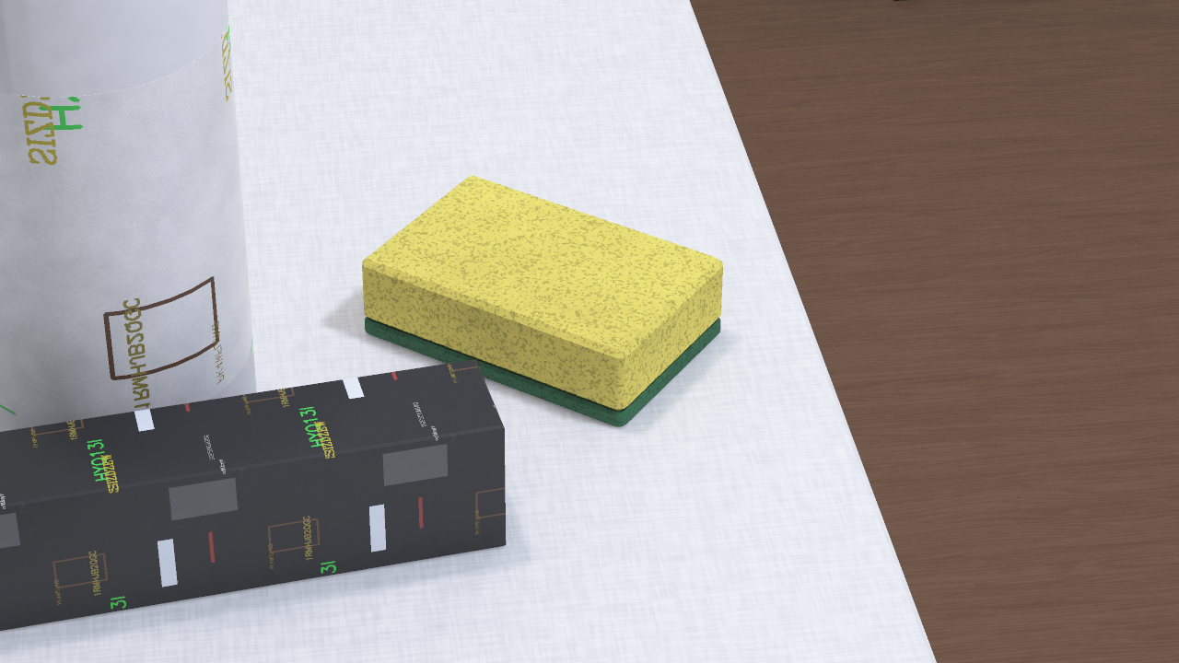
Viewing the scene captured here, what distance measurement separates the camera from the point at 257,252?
38.76 inches

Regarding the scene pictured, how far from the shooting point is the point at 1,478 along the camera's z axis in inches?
31.51

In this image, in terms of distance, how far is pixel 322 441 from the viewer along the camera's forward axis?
816mm

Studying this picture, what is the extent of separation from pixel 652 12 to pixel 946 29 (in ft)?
6.062

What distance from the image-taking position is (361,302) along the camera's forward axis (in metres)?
0.959

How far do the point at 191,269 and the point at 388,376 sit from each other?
0.071 m

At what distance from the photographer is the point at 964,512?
2.261 metres

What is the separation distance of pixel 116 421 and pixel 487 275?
0.494 feet

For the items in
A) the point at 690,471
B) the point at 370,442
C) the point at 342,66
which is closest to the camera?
the point at 370,442

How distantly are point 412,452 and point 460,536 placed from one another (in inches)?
1.48

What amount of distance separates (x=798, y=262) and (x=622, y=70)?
1.481 m

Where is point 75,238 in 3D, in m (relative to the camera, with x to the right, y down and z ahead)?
(-0.148, -0.027, 0.792)

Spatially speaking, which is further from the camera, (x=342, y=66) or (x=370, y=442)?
(x=342, y=66)

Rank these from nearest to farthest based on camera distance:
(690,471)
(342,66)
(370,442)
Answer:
(370,442) < (690,471) < (342,66)

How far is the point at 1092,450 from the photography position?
2.331 meters

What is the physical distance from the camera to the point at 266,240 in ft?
3.252

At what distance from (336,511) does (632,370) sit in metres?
0.119

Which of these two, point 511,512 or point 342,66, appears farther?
point 342,66

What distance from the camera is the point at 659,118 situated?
106.4cm

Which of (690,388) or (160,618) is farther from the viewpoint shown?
(690,388)

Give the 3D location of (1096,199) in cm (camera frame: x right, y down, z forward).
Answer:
(48.8, -12.7, 266.0)

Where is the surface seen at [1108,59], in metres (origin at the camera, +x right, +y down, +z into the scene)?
(0.543, -0.285, 2.887)

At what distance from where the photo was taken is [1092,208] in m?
2.646
